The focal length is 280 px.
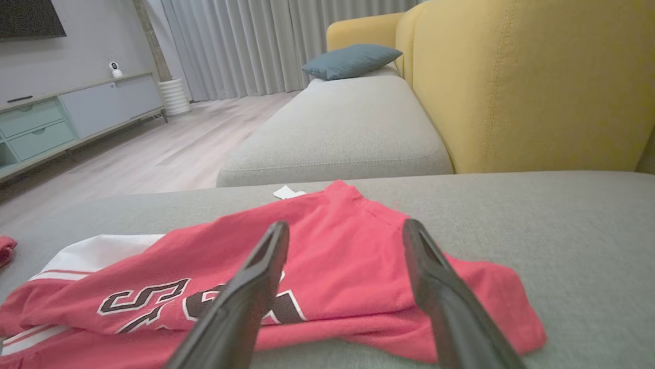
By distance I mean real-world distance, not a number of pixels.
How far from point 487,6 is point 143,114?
303.1 cm

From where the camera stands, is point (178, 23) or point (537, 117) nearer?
point (537, 117)

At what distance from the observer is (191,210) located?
420 mm

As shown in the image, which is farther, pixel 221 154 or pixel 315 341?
pixel 221 154

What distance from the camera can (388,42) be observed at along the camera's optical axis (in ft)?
8.415

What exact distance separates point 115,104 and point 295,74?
6.601 ft

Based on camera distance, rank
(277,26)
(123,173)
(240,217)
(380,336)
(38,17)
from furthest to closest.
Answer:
1. (277,26)
2. (38,17)
3. (123,173)
4. (240,217)
5. (380,336)

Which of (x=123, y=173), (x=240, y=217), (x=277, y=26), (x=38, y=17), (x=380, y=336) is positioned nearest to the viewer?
(x=380, y=336)

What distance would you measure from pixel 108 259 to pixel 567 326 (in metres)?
0.408

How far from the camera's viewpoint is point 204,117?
306.4cm

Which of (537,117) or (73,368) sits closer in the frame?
(73,368)

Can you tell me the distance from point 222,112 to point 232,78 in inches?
36.28

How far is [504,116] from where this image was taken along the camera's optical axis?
475 millimetres

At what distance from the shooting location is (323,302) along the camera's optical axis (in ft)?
0.704

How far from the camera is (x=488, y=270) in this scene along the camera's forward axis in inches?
7.54

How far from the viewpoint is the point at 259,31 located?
140.25 inches

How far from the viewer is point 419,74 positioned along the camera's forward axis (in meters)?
1.164

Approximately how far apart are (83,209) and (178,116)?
316.9cm

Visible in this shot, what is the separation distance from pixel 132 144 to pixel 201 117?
29.65 inches

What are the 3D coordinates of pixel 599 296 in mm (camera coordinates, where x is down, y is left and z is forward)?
(86, -210, 194)

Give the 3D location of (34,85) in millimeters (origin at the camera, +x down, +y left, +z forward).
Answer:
(-726, 2138, 2103)

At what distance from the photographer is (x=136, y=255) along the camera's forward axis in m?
0.266

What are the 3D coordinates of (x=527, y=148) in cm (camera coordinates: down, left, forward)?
(-6.5, -35.3, 48.1)
